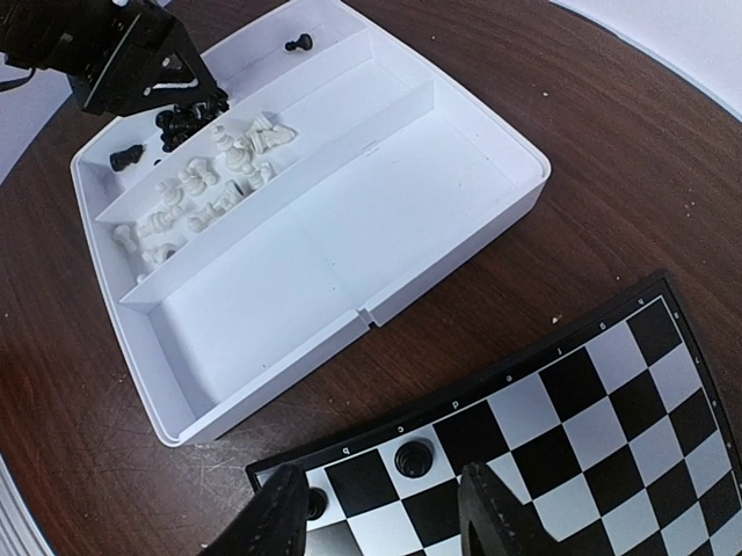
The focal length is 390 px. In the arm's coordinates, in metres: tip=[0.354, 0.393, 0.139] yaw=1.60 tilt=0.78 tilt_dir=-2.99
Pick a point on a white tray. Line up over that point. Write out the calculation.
White tray: pixel (402, 174)
Going straight down, the gripper lands at: (408, 450)
Error right in the picture ≈ 0.002 m
Error up in the picture ≈ 0.172 m
Picture right, in the arm's axes = (cos(yaw), sin(yaw)) = (cos(1.60), sin(1.60)) = (-0.029, 1.000)
Picture up, in the arm's axes = (-sin(yaw), cos(yaw)) = (-1.000, -0.029)
Move = error right · picture right + error up · picture up = 0.002 · (-0.029, 1.000) + 0.172 · (-1.000, -0.029) = (-0.172, -0.003) m
New position = tip + move = (0.354, 0.393) + (-0.172, -0.003) = (0.182, 0.390) m
Distance to move = √((-0.172)² + (-0.003)²) = 0.172 m
Already lined up (within 0.02 m)? 0.172 ≥ 0.02, so no
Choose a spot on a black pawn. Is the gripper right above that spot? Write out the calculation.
Black pawn: pixel (413, 458)
Going straight down, the gripper lands at: (408, 450)
Error right in the picture ≈ 0.002 m
Error up in the picture ≈ -0.004 m
Picture right, in the arm's axes = (cos(yaw), sin(yaw)) = (cos(1.60), sin(1.60)) = (-0.029, 1.000)
Picture up, in the arm's axes = (-sin(yaw), cos(yaw)) = (-1.000, -0.029)
Move = error right · picture right + error up · picture up = 0.002 · (-0.029, 1.000) + (-0.004) · (-1.000, -0.029) = (0.004, 0.002) m
New position = tip + move = (0.354, 0.393) + (0.004, 0.002) = (0.358, 0.395) m
Distance to move = √(0.004² + 0.002²) = 0.004 m
Lined up (within 0.02 m)? 0.004 < 0.02, so yes
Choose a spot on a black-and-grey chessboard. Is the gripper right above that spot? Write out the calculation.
Black-and-grey chessboard: pixel (601, 425)
Going straight down, the gripper lands at: (408, 450)
Error right in the picture ≈ 0.107 m
Error up in the picture ≈ 0.004 m
Picture right, in the arm's axes = (cos(yaw), sin(yaw)) = (cos(1.60), sin(1.60)) = (-0.029, 1.000)
Picture up, in the arm's axes = (-sin(yaw), cos(yaw)) = (-1.000, -0.029)
Move = error right · picture right + error up · picture up = 0.107 · (-0.029, 1.000) + 0.004 · (-1.000, -0.029) = (-0.007, 0.107) m
New position = tip + move = (0.354, 0.393) + (-0.007, 0.107) = (0.347, 0.500) m
Distance to move = √((-0.007)² + 0.107²) = 0.107 m
Lined up (within 0.02 m)? 0.107 ≥ 0.02, so no
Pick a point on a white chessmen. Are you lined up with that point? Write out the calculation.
White chessmen: pixel (122, 232)
Going straight down, the gripper lands at: (408, 450)
Error right in the picture ≈ -0.214 m
Error up in the picture ≈ 0.143 m
Picture right, in the arm's axes = (cos(yaw), sin(yaw)) = (cos(1.60), sin(1.60)) = (-0.029, 1.000)
Picture up, in the arm's axes = (-sin(yaw), cos(yaw)) = (-1.000, -0.029)
Move = error right · picture right + error up · picture up = -0.214 · (-0.029, 1.000) + 0.143 · (-1.000, -0.029) = (-0.137, -0.218) m
New position = tip + move = (0.354, 0.393) + (-0.137, -0.218) = (0.217, 0.175) m
Distance to move = √((-0.137)² + (-0.218)²) = 0.257 m
Lined up (within 0.02 m)? 0.257 ≥ 0.02, so no
